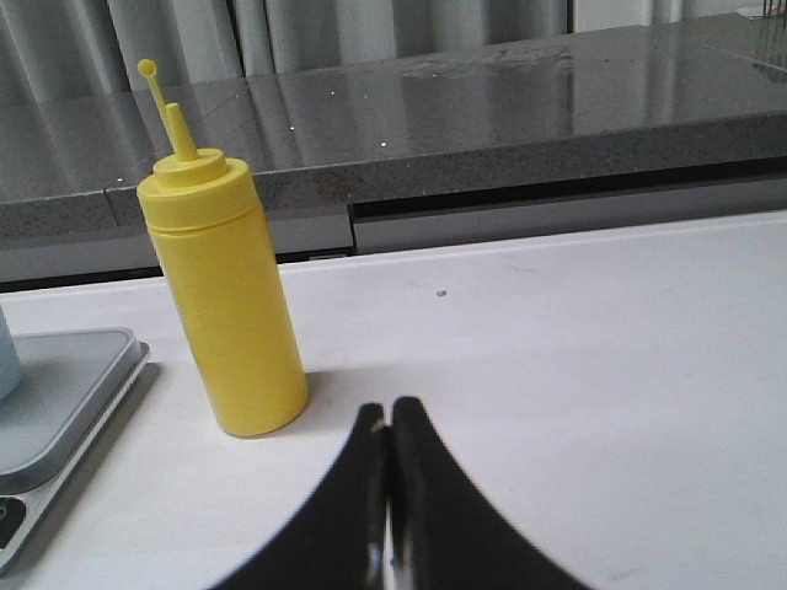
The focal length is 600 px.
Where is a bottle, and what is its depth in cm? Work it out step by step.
Position in the image: (201, 203)
Endpoints: (160, 261), (265, 226)
Size in pixels = sqrt((265 - 160)**2 + (261 - 226)**2) = 111 px
True size ~ 5.9 cm
Depth = focal length * true size / size in pixels = 600 * 5.9 / 111 = 31.9 cm
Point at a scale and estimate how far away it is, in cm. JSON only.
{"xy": [80, 374], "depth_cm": 40.2}
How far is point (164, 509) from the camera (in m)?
0.337
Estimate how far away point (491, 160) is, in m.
0.531
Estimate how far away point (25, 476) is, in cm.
33.1
